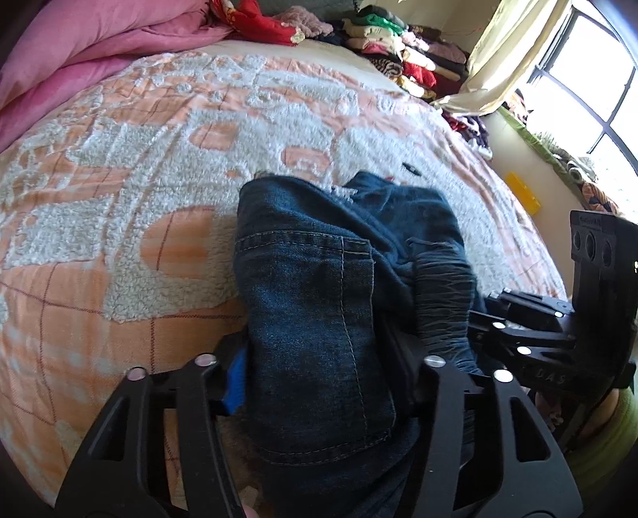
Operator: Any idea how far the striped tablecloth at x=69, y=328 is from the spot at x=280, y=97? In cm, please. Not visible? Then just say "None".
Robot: None
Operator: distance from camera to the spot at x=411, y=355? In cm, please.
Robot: Roughly 8 cm.
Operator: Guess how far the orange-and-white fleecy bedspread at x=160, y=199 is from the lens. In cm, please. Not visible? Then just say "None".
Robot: Roughly 14 cm.
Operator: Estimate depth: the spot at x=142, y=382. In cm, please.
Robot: Roughly 5 cm.
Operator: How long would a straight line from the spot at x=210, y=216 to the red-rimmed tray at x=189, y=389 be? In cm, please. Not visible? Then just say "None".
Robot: None
